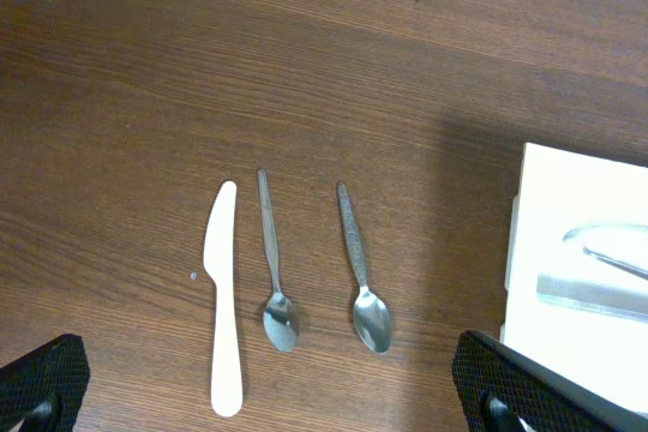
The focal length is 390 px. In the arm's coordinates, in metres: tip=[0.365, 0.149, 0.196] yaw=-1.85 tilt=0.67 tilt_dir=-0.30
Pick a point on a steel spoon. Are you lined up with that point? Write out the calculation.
Steel spoon: at (372, 318)
Going straight down, the gripper lands at: (266, 318)
Offset right in the image ≈ 0.082 m
Offset up in the image ≈ 0.001 m
Image right, in the arm's axes = (cos(yaw), sin(yaw)) = (cos(-1.85), sin(-1.85)) = (-0.276, -0.961)
Image up, in the arm's axes = (-sin(yaw), cos(yaw)) = (0.961, -0.276)
Move = offset right × image right + offset up × image up = 0.082 × (-0.276, -0.961) + 0.001 × (0.961, -0.276) = (-0.022, -0.079) m
New position = tip + move = (0.365, 0.149) + (-0.022, -0.079) = (0.343, 0.070) m
Length of the move = √((-0.022)² + (-0.079)²) = 0.082 m
Lined up (within 0.02 m)? 0.082 ≥ 0.02, so no
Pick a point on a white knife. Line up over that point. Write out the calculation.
White knife: at (217, 247)
Going straight down, the gripper lands at: (266, 318)
Offset right in the image ≈ -0.038 m
Offset up in the image ≈ 0.054 m
Image right, in the arm's axes = (cos(yaw), sin(yaw)) = (cos(-1.85), sin(-1.85)) = (-0.276, -0.961)
Image up, in the arm's axes = (-sin(yaw), cos(yaw)) = (0.961, -0.276)
Move = offset right × image right + offset up × image up = -0.038 × (-0.276, -0.961) + 0.054 × (0.961, -0.276) = (0.062, 0.022) m
New position = tip + move = (0.365, 0.149) + (0.062, 0.022) = (0.427, 0.171) m
Length of the move = √(0.062² + 0.022²) = 0.066 m
Lined up already (within 0.02 m)? 0.066 ≥ 0.02, so no
